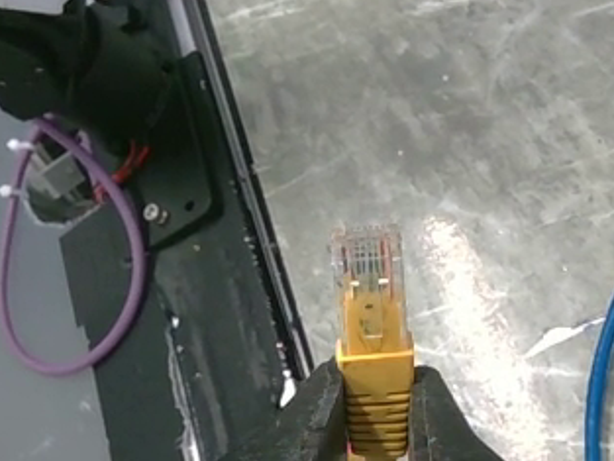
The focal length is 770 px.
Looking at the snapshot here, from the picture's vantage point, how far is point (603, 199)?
0.328m

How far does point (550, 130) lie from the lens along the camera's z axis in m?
0.353

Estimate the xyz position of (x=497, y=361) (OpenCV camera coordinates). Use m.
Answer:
(0.084, 0.058, 0.331)

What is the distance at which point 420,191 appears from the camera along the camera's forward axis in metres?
0.381

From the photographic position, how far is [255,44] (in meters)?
0.475

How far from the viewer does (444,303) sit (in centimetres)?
35.4

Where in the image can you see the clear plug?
[367, 263]

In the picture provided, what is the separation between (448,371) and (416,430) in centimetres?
24.4

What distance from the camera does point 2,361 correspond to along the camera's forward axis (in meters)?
0.498

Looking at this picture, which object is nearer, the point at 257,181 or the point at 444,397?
the point at 444,397

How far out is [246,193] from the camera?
1.444ft

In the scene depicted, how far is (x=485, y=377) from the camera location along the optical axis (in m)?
0.332

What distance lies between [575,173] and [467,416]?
0.120 m

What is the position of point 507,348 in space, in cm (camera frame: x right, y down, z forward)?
(8.8, 5.2, 33.1)

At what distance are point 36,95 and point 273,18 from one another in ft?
0.467

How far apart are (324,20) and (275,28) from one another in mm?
34

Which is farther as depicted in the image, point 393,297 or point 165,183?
point 165,183

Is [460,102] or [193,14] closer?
[460,102]
